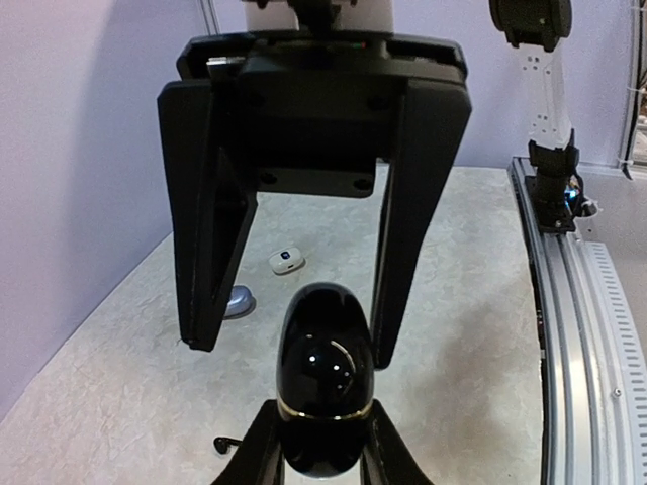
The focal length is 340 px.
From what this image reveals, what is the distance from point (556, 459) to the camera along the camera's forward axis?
0.221 metres

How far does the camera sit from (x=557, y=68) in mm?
341

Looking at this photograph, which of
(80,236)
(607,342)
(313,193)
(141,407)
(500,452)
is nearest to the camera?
(313,193)

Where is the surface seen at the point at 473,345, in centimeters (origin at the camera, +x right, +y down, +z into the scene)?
(17.6, 12.4, 35.7)

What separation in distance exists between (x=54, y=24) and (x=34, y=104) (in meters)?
0.157

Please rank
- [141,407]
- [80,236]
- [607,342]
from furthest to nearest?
[80,236]
[141,407]
[607,342]

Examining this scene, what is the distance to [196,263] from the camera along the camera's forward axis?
0.089 m

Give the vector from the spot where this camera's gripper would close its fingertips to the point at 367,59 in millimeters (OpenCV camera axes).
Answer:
(14, -106, 1)

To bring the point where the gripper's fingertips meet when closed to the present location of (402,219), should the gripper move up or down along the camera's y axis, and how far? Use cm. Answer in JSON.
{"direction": "up", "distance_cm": 5.7}

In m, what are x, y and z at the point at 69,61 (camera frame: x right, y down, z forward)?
(-0.458, -0.322, 0.453)

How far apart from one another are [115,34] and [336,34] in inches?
27.55

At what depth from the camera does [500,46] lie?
0.597m

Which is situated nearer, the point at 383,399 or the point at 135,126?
the point at 383,399

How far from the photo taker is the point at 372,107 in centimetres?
10.0

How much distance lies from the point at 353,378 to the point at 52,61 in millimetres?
685

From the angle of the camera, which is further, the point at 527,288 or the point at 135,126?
the point at 135,126

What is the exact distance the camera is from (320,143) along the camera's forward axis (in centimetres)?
12.8

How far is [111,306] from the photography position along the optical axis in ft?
1.768

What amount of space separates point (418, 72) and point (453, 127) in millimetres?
21

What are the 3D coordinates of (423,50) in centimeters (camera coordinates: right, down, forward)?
(3.4, -6.2, 9.9)

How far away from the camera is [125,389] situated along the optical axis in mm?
384

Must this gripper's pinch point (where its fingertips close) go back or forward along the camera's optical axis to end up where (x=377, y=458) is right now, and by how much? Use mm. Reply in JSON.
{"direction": "back", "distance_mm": 27}

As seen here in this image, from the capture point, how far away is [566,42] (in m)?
0.517

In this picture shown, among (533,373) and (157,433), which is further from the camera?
(157,433)

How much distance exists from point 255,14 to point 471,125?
75.3cm

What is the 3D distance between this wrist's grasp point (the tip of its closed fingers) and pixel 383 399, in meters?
0.271

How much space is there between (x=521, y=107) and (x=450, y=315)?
55.4 cm
